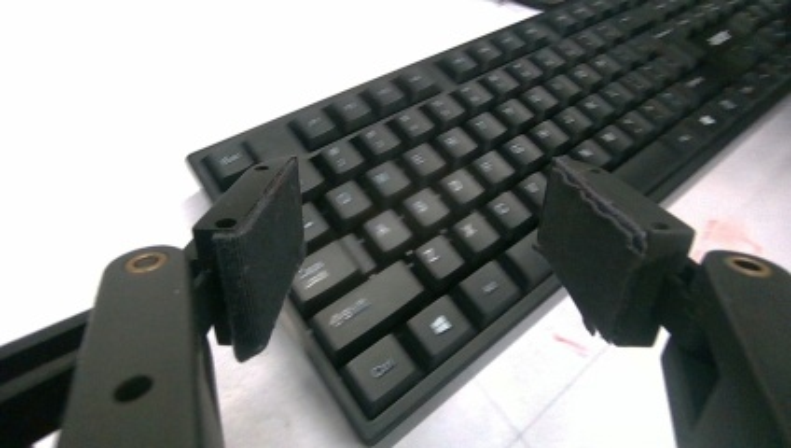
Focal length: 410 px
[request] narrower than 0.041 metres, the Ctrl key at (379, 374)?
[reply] Yes.
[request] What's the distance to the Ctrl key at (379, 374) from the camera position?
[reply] 0.124 metres.
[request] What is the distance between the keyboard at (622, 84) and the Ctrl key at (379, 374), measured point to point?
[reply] 0.203 metres.
